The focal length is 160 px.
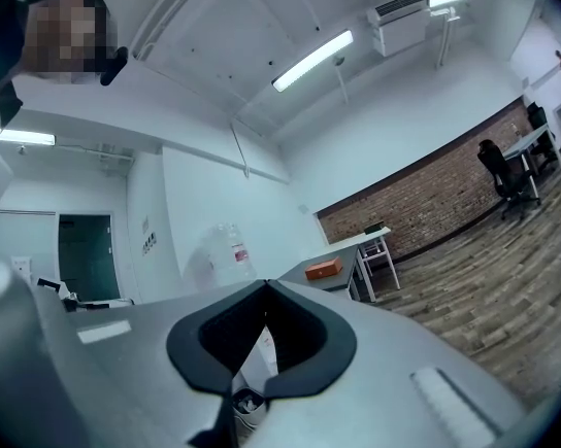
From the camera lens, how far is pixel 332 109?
7.822 ft

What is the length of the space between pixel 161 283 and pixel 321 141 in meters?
3.04

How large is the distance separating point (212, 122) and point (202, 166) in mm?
757

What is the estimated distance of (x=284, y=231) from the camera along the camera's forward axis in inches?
80.23

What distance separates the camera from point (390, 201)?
2.23 m

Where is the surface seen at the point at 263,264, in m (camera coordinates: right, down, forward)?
(-0.159, 0.384, 1.470)

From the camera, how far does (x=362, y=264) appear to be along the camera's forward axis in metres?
1.66

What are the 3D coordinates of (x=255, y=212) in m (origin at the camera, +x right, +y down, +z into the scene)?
(-0.274, -0.122, 1.675)

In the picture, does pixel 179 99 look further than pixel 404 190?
No

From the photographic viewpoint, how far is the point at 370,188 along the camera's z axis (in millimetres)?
2371

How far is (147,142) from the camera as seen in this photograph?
2.890 ft

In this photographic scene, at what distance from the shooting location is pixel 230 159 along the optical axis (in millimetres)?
1576

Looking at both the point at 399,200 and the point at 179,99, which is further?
the point at 399,200

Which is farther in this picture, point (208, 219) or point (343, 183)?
point (343, 183)

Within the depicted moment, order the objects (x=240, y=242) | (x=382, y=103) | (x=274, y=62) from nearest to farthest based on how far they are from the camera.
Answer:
(x=240, y=242)
(x=274, y=62)
(x=382, y=103)

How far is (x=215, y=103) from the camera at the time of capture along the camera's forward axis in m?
1.70

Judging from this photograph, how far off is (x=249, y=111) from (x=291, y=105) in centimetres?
76.1

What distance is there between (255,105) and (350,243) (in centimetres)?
241.6

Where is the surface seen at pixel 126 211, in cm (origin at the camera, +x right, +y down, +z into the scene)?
(-246.1, -12.9, 184.8)

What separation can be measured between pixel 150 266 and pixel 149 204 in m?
0.57

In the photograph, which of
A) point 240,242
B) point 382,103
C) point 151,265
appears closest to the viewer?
point 240,242

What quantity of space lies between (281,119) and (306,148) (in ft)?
2.38

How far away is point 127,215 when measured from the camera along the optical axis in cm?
182.6
